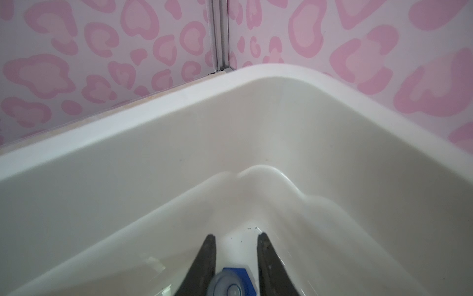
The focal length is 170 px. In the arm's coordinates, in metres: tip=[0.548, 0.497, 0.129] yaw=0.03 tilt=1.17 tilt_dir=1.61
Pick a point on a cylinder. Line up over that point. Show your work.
Cylinder: pixel (227, 285)
Spot straight below the gripper: (234, 268)
Offset right in the image ≈ -0.006 m
Offset up in the image ≈ -0.014 m
Image right, in the arm's axes = (cos(yaw), sin(yaw)) = (cos(0.03), sin(0.03)) = (1.000, 0.030)
Image up, in the arm's axes = (-sin(yaw), cos(yaw)) = (-0.030, 1.000)
Move = offset right × image right + offset up × image up = -0.006 × (1.000, 0.030) + (-0.014) × (-0.030, 1.000) = (-0.006, -0.014) m
New position = tip + move = (0.548, 0.497) + (-0.006, -0.014) = (0.542, 0.483) m
Distance to move = √((-0.006)² + (-0.014)²) = 0.015 m
Already lined up (within 0.02 m)? 0.015 < 0.02, so yes
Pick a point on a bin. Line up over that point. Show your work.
Bin: pixel (153, 143)
Spot straight below the gripper: (234, 268)
Offset right in the image ≈ -0.034 m
Offset up in the image ≈ 0.027 m
Image right, in the arm's axes = (cos(yaw), sin(yaw)) = (cos(0.03), sin(0.03)) = (1.000, 0.030)
Image up, in the arm's axes = (-sin(yaw), cos(yaw)) = (-0.030, 1.000)
Move = offset right × image right + offset up × image up = -0.034 × (1.000, 0.030) + 0.027 × (-0.030, 1.000) = (-0.035, 0.026) m
New position = tip + move = (0.548, 0.497) + (-0.035, 0.026) = (0.513, 0.523) m
Distance to move = √((-0.035)² + 0.026²) = 0.044 m
Already lined up (within 0.02 m)? 0.044 ≥ 0.02, so no
